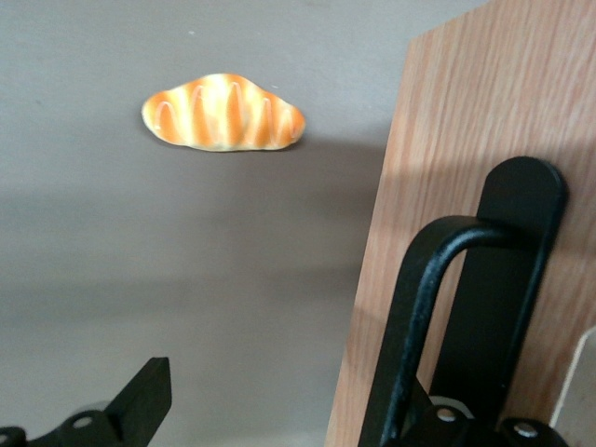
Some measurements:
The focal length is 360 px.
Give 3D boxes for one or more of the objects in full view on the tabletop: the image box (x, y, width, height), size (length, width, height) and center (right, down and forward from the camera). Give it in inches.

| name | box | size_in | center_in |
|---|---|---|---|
| toy bread loaf | [142, 74, 163, 78] | [5.2, 2.3, 1.5] | [-2.4, -3.7, 12.2] |

